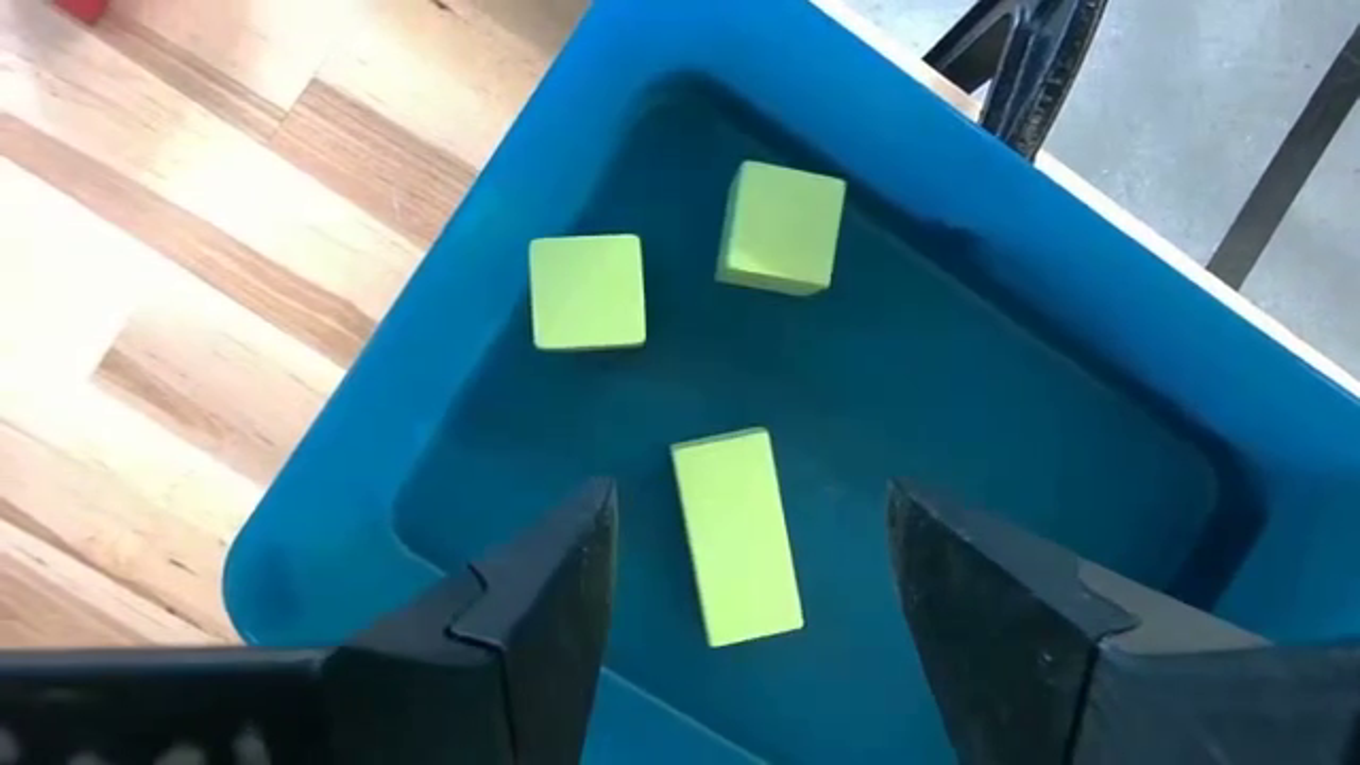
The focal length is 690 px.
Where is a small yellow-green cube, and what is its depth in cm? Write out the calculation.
Location: (587, 307)
Opposite edges: (530, 296), (642, 290)
Span in pixels = sqrt((642 - 530)^2 + (296 - 290)^2) = 112 px
Real span ≈ 3.0 cm
Distance = focal length * real span / span in pixels = 690 * 3.0 / 112 = 18.5 cm
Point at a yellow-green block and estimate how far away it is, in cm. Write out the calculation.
Location: (725, 464)
Opposite edges: (718, 437), (757, 635)
Span in pixels = sqrt((757 - 718)^2 + (635 - 437)^2) = 202 px
Real span ≈ 5.9 cm
Distance = focal length * real span / span in pixels = 690 * 5.9 / 202 = 20.2 cm
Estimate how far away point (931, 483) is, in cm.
22.9
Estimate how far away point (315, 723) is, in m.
0.037
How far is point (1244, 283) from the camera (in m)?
1.166
